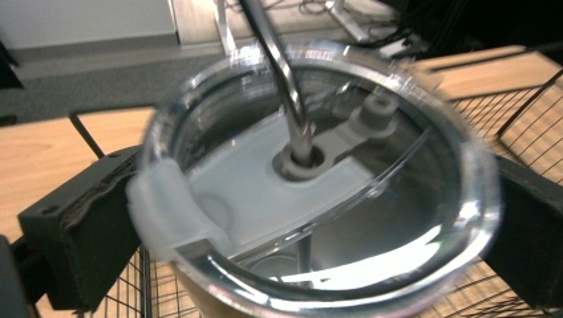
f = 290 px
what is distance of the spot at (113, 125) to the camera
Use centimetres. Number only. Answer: 29.3
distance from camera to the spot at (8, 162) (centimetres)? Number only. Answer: 26.0
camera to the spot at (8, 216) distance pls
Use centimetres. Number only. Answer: 22.8
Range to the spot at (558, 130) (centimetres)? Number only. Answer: 30.7
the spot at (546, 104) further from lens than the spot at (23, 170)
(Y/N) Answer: Y
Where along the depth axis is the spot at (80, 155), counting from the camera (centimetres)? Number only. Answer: 26.8
